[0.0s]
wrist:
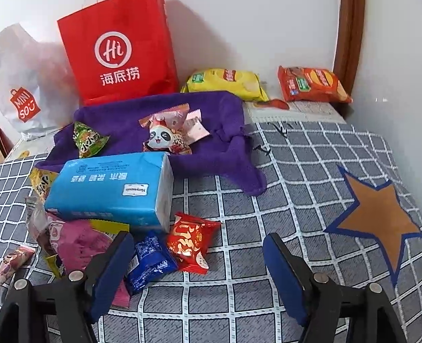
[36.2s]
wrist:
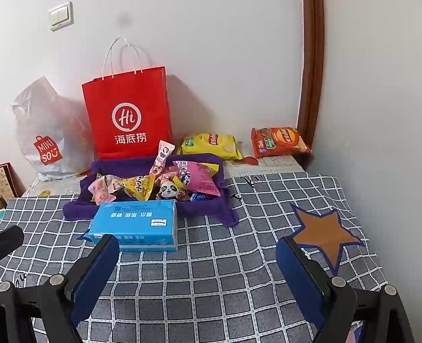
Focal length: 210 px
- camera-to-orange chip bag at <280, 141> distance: 25.4 inches
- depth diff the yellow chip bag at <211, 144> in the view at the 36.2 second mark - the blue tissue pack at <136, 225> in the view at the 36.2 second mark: 11.5 inches
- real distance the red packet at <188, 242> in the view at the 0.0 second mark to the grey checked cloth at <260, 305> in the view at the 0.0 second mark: 3.7 inches
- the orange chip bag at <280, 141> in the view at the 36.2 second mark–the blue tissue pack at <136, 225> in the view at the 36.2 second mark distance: 20.1 inches
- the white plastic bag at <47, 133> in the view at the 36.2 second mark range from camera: 17.5 inches
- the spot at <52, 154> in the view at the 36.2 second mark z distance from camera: 19.2 inches
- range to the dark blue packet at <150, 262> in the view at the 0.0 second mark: 7.1 inches
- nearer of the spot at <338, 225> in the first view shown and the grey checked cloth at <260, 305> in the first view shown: The grey checked cloth at <260, 305> in the first view shown
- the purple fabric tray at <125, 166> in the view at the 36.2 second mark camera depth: 21.9 inches
